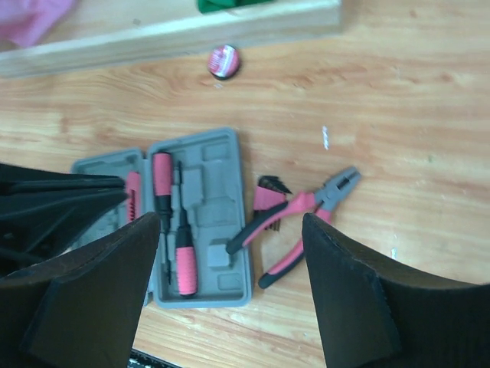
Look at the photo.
Looking at the gripper, is the moulded plastic tool case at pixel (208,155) off to its left or its right?
=> left
What is the fingertip distance to the thin screwdriver at pixel (184,244) in centimeters? Leave out the unit.
=> 21.7
How much farther forward along the tool axis is the moulded plastic tool case than the fingertips in centimeters? Leave out the unit.
=> 18.5
